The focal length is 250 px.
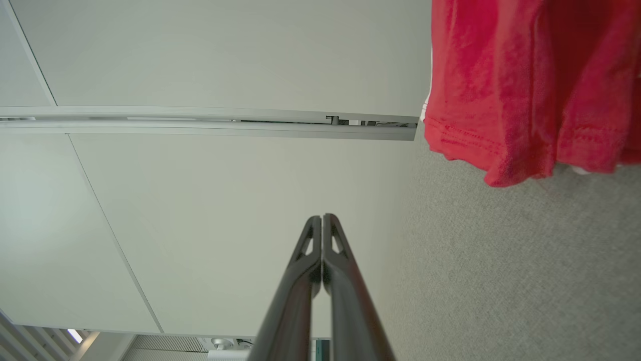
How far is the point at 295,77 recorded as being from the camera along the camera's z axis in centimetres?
62.2

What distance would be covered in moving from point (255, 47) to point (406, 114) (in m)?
0.420

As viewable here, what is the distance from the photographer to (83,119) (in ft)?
2.133

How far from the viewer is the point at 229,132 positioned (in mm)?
691

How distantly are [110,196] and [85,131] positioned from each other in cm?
21.0

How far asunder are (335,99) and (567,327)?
625 mm

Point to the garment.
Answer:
(525, 85)

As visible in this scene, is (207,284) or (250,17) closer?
(250,17)

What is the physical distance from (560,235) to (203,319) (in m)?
1.195

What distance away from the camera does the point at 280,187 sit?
2.492ft

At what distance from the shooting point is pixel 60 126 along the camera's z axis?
636 millimetres

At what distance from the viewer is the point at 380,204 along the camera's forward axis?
772 millimetres

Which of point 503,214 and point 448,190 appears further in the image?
point 448,190

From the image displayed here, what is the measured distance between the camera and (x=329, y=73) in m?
0.615

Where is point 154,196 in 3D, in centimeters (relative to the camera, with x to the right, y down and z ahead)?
(-53.4, -1.5, 78.5)

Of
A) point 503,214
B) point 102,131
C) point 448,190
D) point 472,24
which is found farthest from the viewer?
point 102,131

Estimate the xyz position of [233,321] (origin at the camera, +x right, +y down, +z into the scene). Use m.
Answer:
(-0.368, 0.507, 1.031)

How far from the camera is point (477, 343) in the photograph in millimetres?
194
